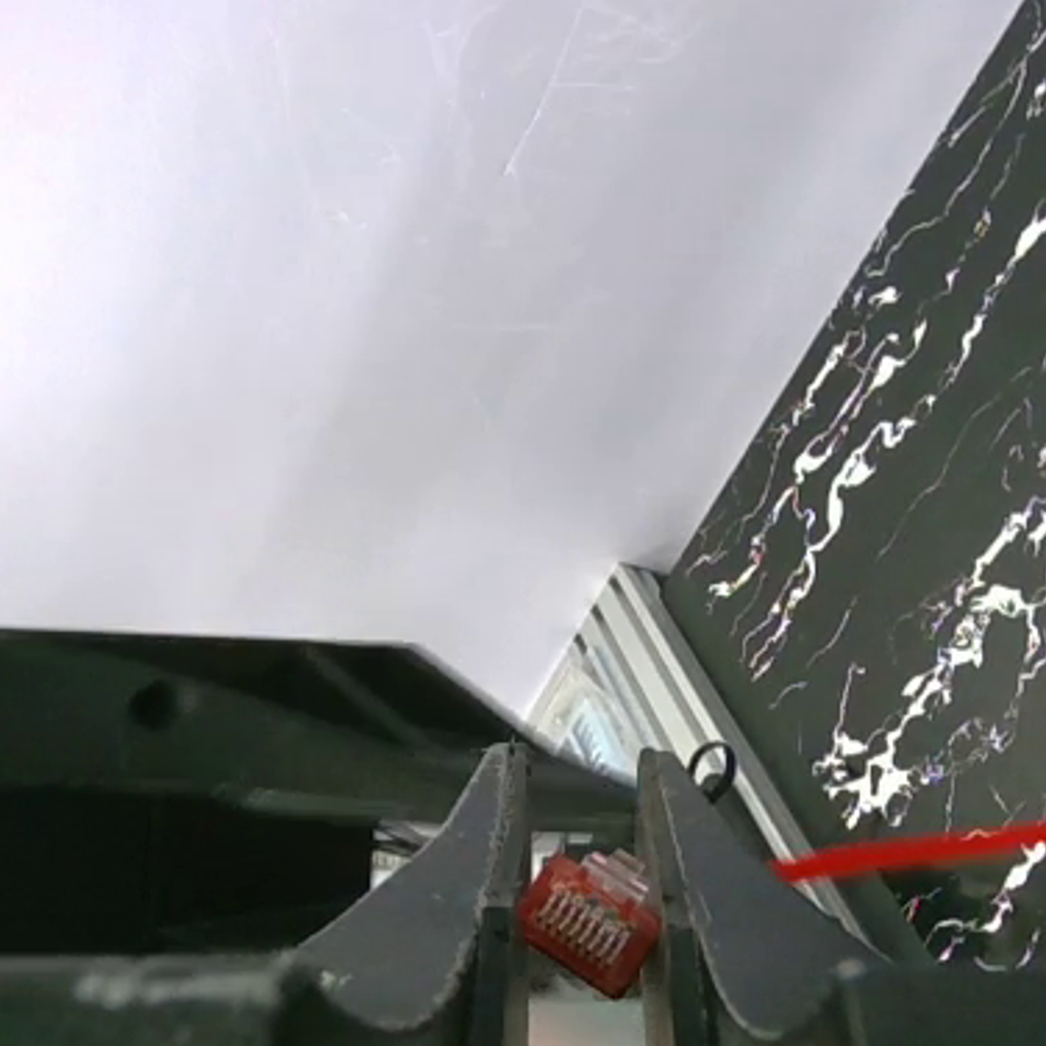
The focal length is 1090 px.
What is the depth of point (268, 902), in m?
0.19
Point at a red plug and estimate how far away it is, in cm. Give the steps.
Position in the image: (588, 919)
Edges: (563, 963), (631, 859)
Size in pixels = √((631 − 563)² + (963 − 859)²) = 124 px
Physical size ≈ 1.3 cm
Depth = focal length × physical size ÷ size in pixels = 1090 × 1.3 ÷ 124 = 11.4 cm
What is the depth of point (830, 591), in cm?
64.9
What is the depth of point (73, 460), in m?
0.66
